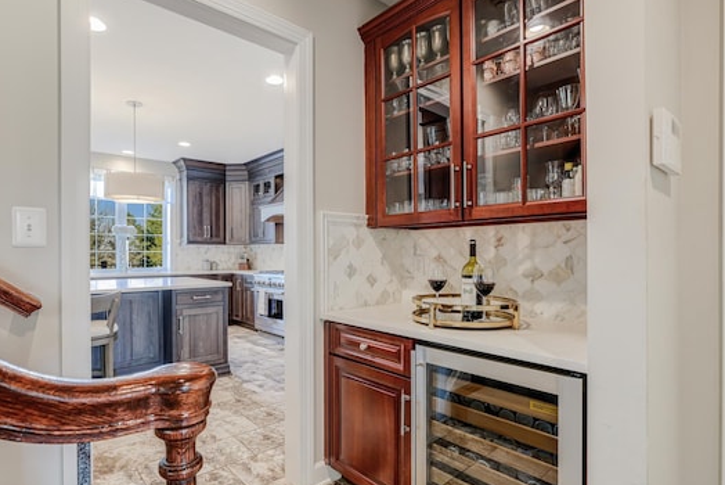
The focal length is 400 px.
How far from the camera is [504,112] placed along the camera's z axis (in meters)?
1.85

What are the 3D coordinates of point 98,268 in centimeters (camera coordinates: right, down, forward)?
(-404, 39, 575)

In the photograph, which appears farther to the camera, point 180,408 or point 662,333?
point 662,333

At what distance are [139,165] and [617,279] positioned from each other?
22.8 feet

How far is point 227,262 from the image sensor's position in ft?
23.4

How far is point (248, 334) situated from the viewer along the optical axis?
595 cm

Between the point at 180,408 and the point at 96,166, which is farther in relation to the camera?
the point at 96,166

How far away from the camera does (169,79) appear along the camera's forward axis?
11.4 ft

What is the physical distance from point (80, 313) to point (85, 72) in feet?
2.76

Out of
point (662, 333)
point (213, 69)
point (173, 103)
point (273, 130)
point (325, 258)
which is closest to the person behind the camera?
point (662, 333)

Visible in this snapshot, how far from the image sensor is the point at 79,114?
1.32 metres

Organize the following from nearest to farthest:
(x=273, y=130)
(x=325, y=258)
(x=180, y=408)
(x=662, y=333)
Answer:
(x=180, y=408) < (x=662, y=333) < (x=325, y=258) < (x=273, y=130)

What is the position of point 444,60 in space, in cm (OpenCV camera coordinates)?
(40, -90, 204)

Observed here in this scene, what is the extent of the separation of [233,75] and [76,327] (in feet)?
9.09

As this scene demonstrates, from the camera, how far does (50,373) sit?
4.06ft

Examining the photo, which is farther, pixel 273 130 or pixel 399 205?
pixel 273 130

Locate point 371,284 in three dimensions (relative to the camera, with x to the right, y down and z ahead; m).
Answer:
(0.05, 0.26, 2.39)

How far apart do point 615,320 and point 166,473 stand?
1145mm

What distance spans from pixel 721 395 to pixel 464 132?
1331 millimetres

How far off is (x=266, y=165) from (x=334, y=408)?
500 centimetres

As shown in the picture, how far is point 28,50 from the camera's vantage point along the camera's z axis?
1238mm

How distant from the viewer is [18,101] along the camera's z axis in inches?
48.0

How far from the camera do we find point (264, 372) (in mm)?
4074
